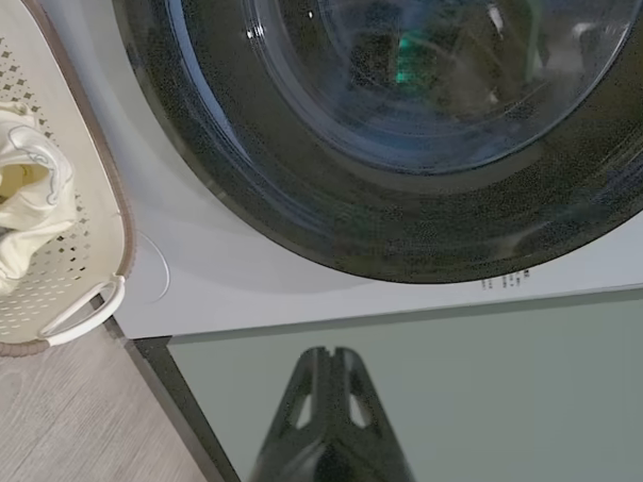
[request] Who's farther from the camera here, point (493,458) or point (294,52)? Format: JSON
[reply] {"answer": "point (493,458)"}
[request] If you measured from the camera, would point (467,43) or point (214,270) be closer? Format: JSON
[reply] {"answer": "point (467,43)"}
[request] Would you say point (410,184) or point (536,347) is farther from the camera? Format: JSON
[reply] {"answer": "point (536,347)"}
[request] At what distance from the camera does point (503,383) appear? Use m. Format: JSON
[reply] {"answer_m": 0.577}
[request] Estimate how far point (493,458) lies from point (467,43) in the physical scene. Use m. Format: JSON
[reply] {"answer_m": 0.500}
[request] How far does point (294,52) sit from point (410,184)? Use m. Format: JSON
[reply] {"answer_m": 0.154}
